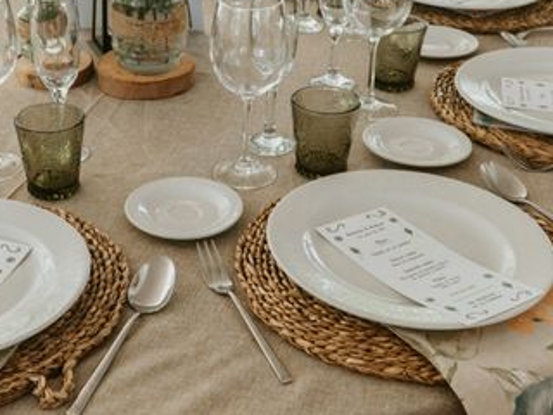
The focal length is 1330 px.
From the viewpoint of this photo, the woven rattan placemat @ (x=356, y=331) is 3.7 feet away.
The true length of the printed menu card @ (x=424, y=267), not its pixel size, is 0.7 feet.
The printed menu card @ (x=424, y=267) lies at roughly 3.9 feet from the camera.
